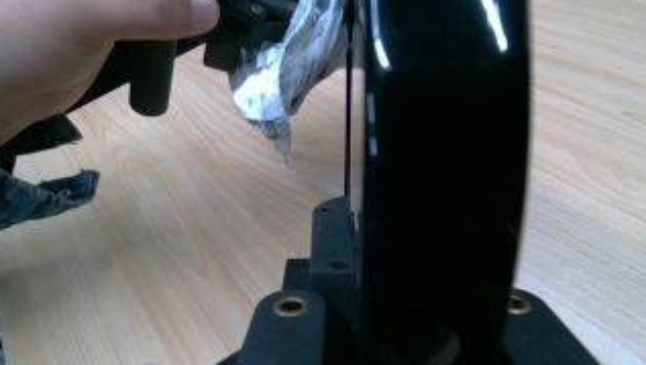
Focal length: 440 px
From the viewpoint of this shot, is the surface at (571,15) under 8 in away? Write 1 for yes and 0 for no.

0

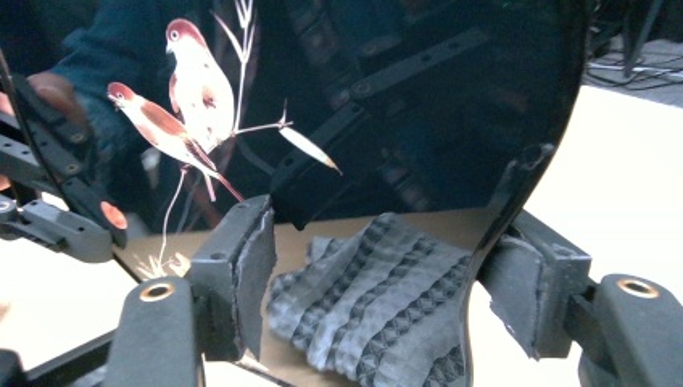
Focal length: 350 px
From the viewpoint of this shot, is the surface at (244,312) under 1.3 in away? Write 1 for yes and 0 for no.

0

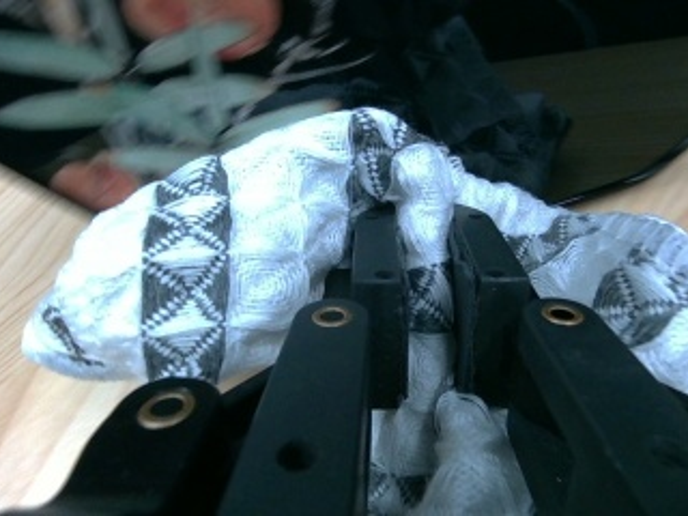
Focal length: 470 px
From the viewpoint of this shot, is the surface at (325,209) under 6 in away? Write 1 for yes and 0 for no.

1

